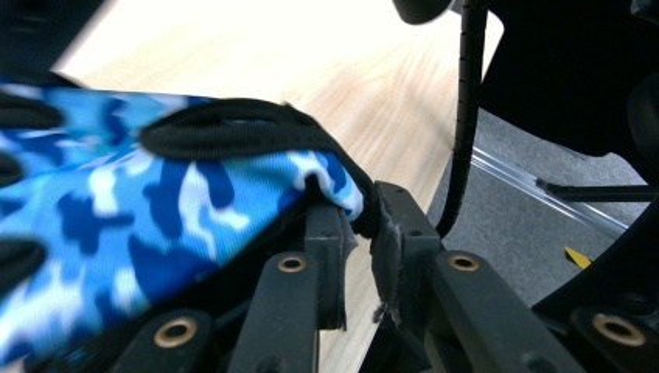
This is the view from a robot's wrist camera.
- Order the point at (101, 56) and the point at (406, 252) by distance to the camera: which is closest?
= point at (406, 252)
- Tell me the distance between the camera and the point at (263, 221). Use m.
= 0.087
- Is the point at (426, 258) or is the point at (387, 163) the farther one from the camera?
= point at (387, 163)
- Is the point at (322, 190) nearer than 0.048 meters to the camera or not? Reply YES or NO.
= NO
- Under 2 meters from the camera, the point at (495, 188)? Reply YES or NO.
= YES
